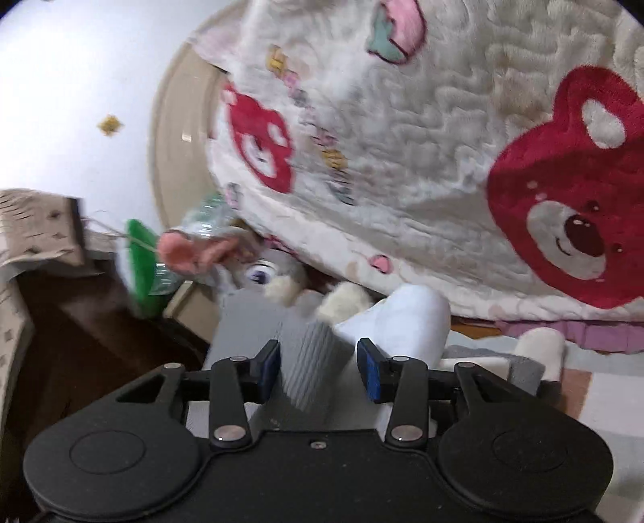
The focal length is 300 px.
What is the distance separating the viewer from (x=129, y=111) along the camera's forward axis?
0.845 meters

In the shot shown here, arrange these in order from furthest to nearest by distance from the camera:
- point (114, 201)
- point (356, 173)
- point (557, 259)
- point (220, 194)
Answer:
1. point (114, 201)
2. point (220, 194)
3. point (356, 173)
4. point (557, 259)

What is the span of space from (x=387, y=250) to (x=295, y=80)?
285 mm

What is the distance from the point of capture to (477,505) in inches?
1.40

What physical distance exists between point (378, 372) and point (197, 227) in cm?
65.2

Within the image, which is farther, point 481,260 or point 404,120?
point 481,260

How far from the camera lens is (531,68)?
121 mm

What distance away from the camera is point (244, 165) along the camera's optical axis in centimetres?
58.8

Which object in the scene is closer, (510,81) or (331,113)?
(510,81)

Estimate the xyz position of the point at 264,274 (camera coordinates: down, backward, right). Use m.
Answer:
(-0.010, -0.605, -0.111)

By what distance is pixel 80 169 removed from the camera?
2.676 feet

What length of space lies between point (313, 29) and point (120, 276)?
0.665 meters

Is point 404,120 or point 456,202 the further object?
point 456,202

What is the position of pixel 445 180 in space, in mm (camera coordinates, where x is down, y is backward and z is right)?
(-100, -269, 128)

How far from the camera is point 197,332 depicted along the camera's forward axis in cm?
69.0

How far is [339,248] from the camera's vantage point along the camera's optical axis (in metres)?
0.531

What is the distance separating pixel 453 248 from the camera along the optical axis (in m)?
0.351

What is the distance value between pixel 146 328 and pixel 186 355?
0.115 m

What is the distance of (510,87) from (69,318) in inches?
24.76

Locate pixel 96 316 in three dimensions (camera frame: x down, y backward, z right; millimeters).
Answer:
(69, -444, -416)

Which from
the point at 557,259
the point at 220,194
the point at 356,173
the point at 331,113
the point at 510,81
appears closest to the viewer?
the point at 510,81

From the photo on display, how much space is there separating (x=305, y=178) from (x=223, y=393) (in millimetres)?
418

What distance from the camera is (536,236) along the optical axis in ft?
0.780
